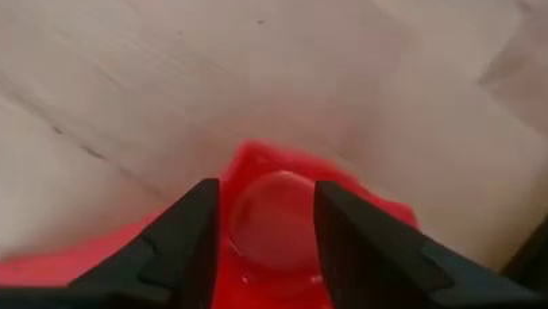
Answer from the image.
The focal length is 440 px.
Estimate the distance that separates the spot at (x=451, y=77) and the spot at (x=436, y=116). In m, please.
0.014
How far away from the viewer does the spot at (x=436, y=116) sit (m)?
0.157
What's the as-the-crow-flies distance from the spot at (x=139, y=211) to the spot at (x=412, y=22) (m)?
0.112
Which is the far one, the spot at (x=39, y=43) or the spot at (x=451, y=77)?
spot at (x=451, y=77)
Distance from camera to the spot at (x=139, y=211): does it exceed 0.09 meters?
yep
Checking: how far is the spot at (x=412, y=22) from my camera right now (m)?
0.149
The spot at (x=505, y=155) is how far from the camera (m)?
0.164
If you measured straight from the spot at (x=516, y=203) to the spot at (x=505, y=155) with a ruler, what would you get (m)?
0.018
